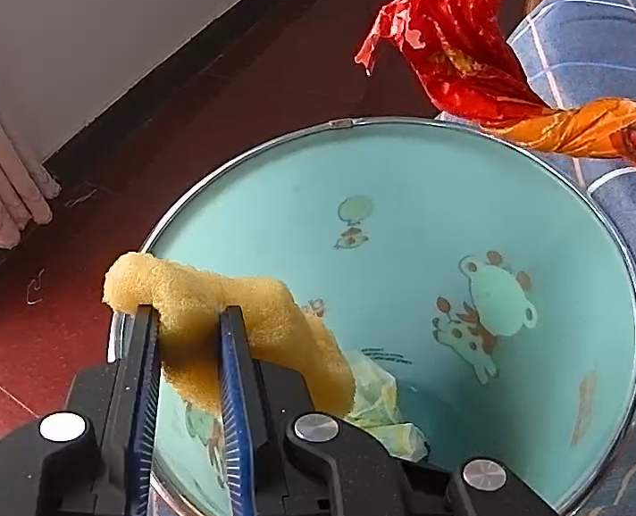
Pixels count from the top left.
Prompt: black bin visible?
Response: No.

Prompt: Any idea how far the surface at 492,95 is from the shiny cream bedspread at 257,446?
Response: Not found.

Prompt: distance the yellow sponge at 277,328 and the surface at 520,246
Response: 19.9 centimetres.

Prompt: Point to a wrapper.
Response: 481,57

Prompt: Checking: how far is the surface at 562,310 from the surface at 66,62?
Response: 116.5 centimetres.

Prompt: The teal trash bin at 526,227 is how far from the camera?
Response: 27.8 centimetres.

